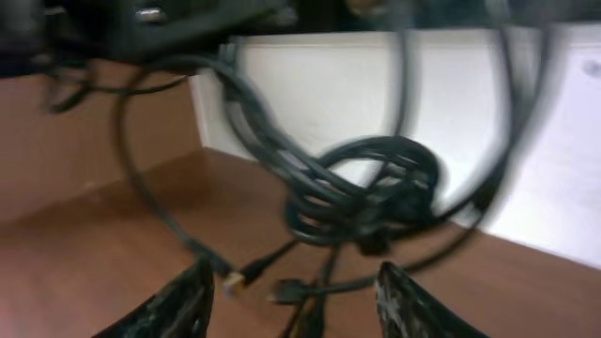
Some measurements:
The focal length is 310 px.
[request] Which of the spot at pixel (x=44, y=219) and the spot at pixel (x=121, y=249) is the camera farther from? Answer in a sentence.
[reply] The spot at pixel (x=44, y=219), it's more distant.
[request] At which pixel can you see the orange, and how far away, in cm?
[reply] I can't spot any orange.
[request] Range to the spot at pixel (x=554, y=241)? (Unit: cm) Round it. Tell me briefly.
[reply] About 56 cm from the camera.
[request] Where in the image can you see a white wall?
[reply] (x=310, y=85)
